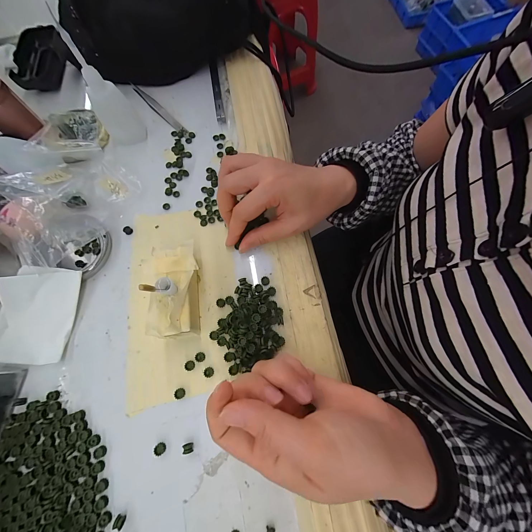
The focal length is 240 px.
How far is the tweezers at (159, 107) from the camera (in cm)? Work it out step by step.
Edges: (131, 84), (185, 133)
Actual size across the view ≈ 9.9 cm
Size in the image = √((185 - 131)² + (133 - 84)²) = 73 px
Depth = focal length · actual size / size in the image = 240 · 9.9 / 73 = 32.5 cm
